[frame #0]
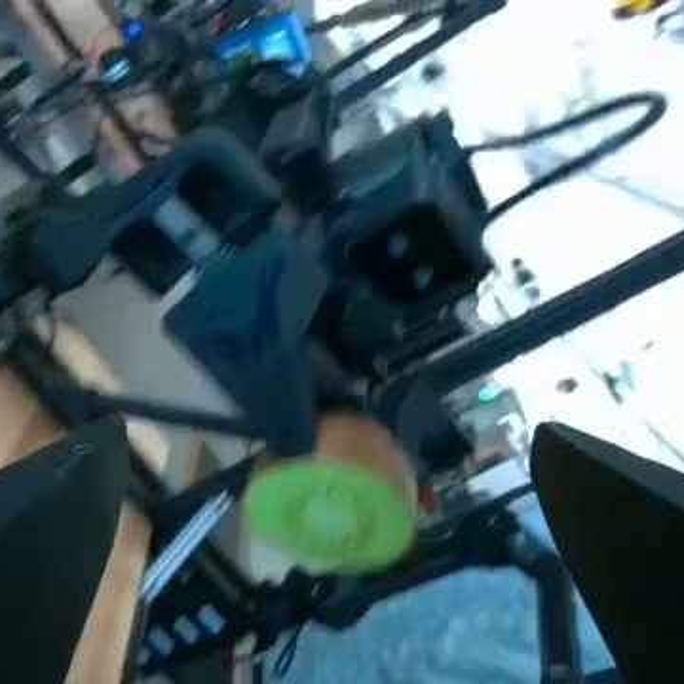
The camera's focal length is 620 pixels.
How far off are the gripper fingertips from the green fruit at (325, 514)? 75 mm
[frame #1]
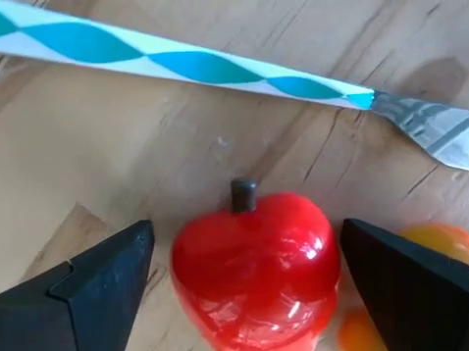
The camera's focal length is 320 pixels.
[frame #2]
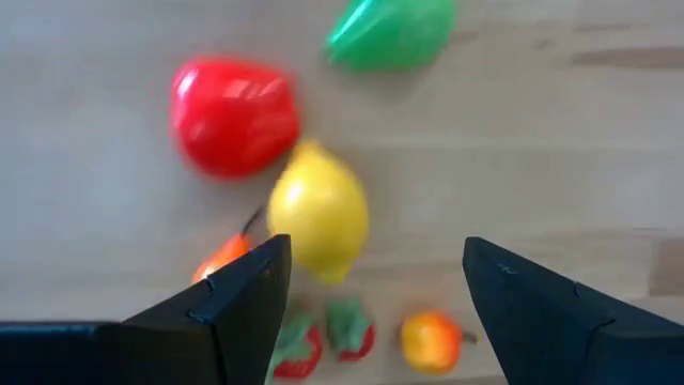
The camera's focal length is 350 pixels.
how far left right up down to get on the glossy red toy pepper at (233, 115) 56 mm left, then 38 mm up
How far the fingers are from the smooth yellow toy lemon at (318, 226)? 34 mm
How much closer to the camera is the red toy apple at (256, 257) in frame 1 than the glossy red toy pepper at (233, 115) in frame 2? 58 mm
